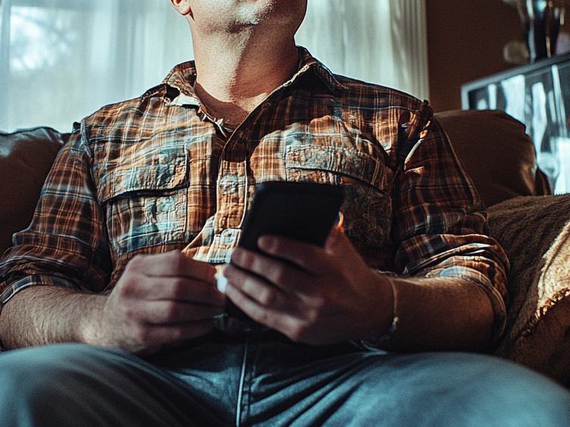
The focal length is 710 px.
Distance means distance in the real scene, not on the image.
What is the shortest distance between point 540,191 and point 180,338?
1.13 metres

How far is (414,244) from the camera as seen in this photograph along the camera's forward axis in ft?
3.60

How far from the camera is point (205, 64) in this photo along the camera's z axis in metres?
1.39

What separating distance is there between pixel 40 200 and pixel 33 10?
5.36 feet

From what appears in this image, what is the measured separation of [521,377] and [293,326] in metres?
0.23

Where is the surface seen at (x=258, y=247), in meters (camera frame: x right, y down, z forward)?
(-0.03, 0.03, 0.71)

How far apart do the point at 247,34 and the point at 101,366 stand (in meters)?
0.75

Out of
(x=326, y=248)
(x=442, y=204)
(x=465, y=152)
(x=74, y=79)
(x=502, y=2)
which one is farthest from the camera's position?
(x=502, y=2)

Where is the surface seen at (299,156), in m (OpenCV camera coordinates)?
(0.02, -0.09, 1.13)

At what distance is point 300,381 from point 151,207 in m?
0.41

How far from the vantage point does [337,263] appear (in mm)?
758

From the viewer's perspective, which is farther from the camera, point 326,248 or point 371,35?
point 371,35

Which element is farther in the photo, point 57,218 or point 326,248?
point 57,218

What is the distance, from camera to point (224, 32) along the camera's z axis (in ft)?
4.35

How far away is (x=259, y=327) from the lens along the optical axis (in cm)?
93

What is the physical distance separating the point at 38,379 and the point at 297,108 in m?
0.70

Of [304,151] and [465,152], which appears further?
[465,152]

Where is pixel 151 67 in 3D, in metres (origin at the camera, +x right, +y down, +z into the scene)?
(-0.51, -0.56, 2.63)

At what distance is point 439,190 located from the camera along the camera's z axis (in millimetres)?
1138

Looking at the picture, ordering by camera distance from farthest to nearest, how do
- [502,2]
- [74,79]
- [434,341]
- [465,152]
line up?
[502,2] → [74,79] → [465,152] → [434,341]

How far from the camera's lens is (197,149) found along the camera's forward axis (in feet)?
3.79

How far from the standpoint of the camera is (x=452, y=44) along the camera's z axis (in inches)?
121

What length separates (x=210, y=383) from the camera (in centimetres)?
88
